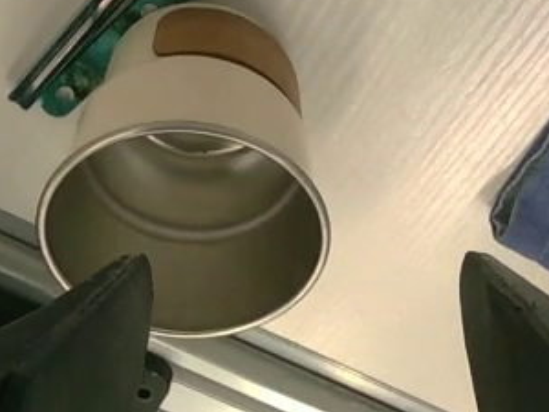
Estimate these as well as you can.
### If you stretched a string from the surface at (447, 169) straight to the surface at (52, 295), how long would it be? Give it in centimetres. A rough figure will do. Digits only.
17

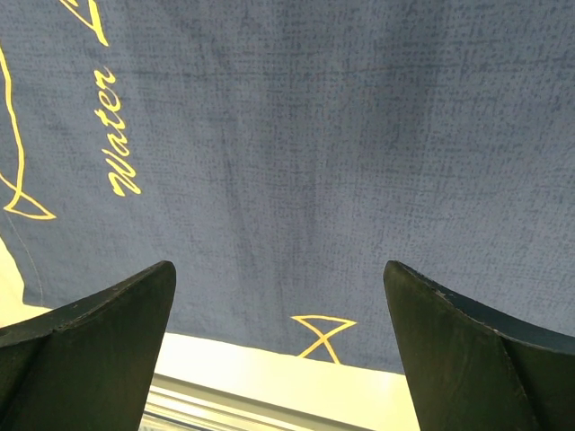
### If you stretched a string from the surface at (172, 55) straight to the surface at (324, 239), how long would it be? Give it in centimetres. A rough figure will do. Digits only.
14

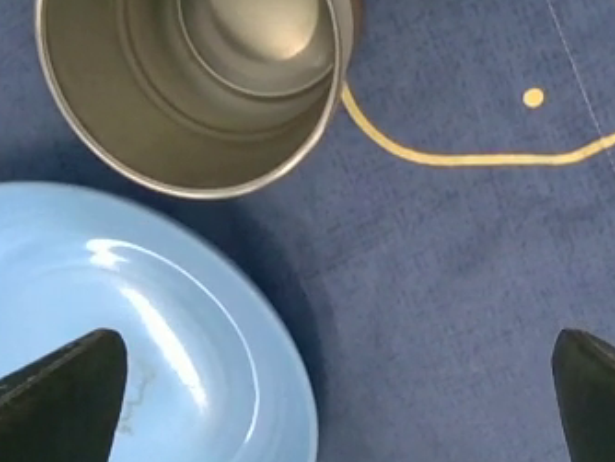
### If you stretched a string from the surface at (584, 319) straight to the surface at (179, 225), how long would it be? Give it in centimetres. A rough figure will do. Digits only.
16

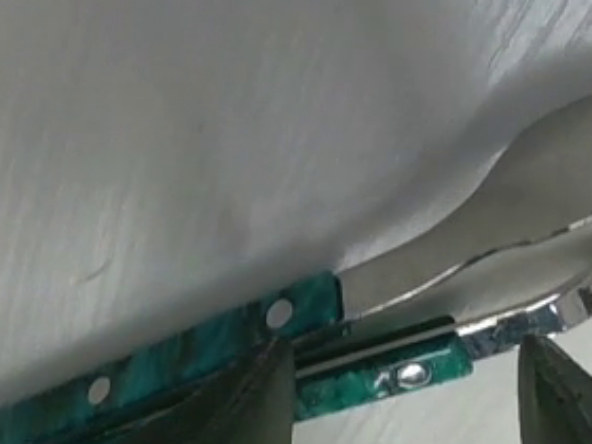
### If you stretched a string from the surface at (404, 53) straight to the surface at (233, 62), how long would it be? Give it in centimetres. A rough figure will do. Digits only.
3

